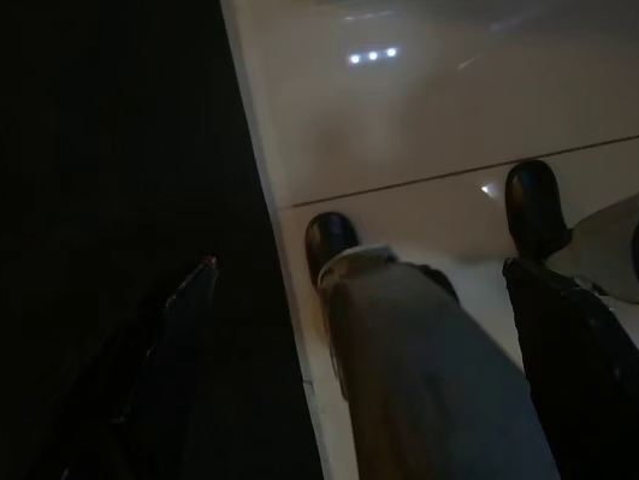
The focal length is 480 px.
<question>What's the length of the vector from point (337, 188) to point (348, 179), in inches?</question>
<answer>about 0.7 inches</answer>
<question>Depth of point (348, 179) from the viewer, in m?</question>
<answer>about 0.639 meters</answer>
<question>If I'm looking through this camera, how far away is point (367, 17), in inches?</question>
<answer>about 24.1 inches</answer>
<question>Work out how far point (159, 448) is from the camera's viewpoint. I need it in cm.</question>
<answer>about 7.5 centimeters</answer>
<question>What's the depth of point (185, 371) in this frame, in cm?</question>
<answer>about 8.8 centimeters</answer>
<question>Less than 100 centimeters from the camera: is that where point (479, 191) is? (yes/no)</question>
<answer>yes</answer>
